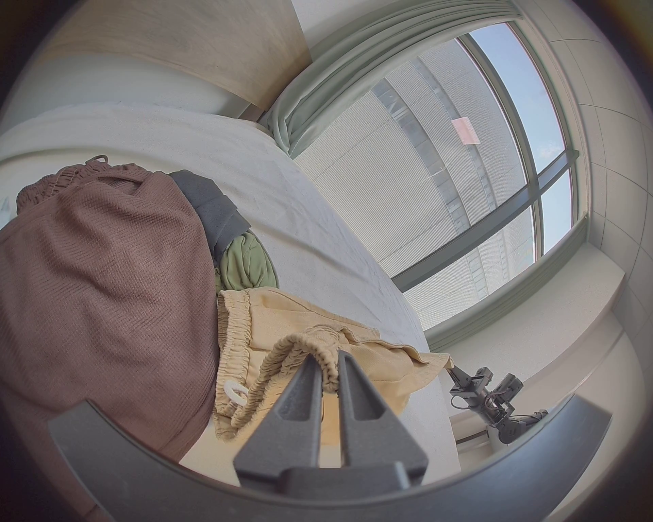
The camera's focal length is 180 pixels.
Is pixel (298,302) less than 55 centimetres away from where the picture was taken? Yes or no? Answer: Yes
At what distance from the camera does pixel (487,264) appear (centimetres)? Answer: Depth: 131.0 centimetres.
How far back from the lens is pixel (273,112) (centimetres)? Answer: Estimated at 73.3 centimetres.
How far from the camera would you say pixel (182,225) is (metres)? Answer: Somewhere near 0.152 metres.
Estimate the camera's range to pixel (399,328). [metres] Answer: Roughly 0.782 metres.
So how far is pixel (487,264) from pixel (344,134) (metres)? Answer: Somewhere around 1.682 metres.
